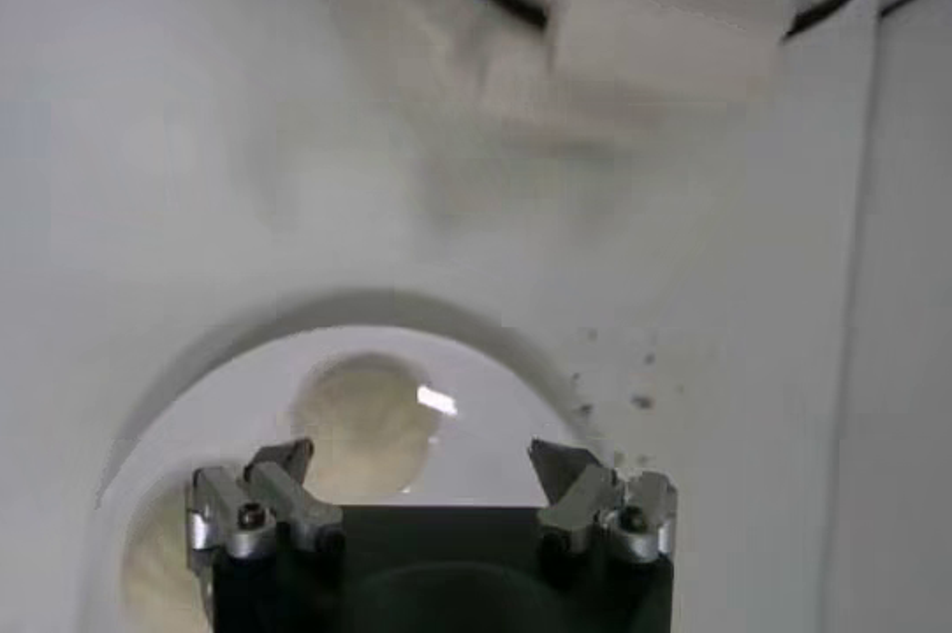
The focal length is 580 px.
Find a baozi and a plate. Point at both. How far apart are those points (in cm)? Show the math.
Baozi: at (365, 421), depth ~ 34.7 cm
Plate: at (187, 403), depth ~ 32.0 cm
Gap in the image plane ~ 9.9 cm
Depth gap = 34.7 - 32.0 = 2.7 cm
Total distance = sqrt(gap in the image plane**2 + depth gap**2) = sqrt(9.9**2 + 2.7**2) = 10.3 cm
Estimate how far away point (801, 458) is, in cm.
38.5
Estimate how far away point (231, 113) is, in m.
0.35
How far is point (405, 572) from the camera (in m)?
0.14
